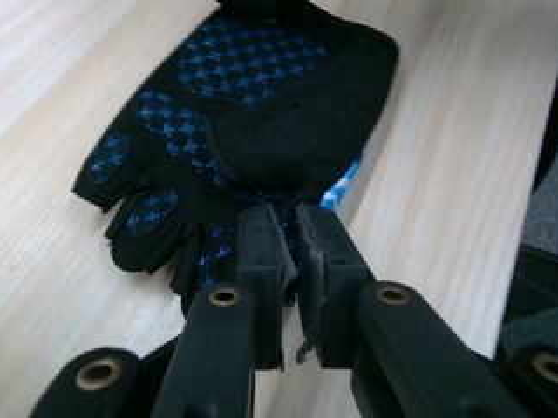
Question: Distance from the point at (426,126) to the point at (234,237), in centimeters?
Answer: 9.6 cm

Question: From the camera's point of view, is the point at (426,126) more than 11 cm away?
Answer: yes

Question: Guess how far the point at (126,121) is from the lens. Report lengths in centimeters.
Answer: 11.6 cm

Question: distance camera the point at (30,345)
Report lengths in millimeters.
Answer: 109 mm

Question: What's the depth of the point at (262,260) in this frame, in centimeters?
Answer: 7.3 cm

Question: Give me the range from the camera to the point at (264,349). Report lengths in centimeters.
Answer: 7.0 cm

